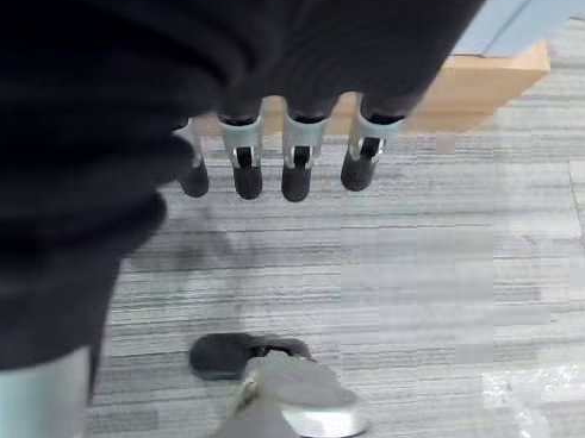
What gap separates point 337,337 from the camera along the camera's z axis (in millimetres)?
578

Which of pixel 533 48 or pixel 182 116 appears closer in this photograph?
pixel 182 116

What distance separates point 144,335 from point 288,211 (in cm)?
28.7

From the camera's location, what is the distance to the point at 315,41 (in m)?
0.084

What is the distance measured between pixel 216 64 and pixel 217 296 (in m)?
0.520

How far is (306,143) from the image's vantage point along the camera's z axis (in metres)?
0.192

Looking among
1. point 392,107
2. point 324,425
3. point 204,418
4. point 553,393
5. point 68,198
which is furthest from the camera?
point 553,393

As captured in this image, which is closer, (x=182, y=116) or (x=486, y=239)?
(x=182, y=116)

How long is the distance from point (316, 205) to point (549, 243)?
38.2cm

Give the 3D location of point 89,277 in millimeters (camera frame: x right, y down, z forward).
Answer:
(-33, 10, 58)

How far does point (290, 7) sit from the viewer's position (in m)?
0.070

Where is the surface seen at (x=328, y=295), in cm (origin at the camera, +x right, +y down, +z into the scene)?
(5.3, 11.7, 58.4)

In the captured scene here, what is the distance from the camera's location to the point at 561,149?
0.701 meters

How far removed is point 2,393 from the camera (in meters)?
0.058

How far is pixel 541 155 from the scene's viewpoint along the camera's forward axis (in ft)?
2.275

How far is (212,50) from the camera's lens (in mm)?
61

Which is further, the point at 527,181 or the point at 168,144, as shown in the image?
the point at 527,181

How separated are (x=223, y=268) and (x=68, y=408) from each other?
502 mm

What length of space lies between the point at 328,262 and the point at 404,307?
0.138 metres

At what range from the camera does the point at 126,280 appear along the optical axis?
0.540 metres

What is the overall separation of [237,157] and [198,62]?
0.149 meters

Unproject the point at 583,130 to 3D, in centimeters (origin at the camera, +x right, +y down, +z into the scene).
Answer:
(49.1, -15.1, 71.5)

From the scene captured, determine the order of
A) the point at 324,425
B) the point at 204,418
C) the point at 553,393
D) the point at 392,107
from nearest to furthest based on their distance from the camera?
the point at 392,107 < the point at 324,425 < the point at 204,418 < the point at 553,393
